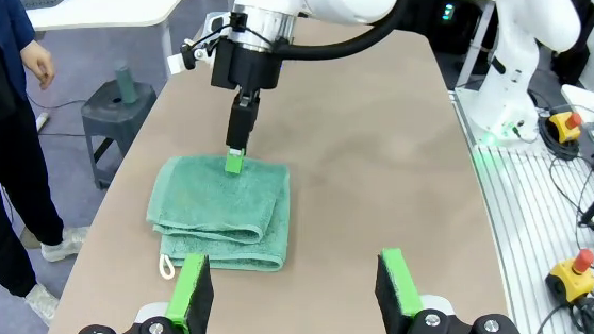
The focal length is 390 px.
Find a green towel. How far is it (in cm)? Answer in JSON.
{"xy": [226, 212], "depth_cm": 50.9}
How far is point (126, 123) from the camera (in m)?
1.368
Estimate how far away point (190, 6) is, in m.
3.058
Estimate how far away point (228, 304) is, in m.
0.446
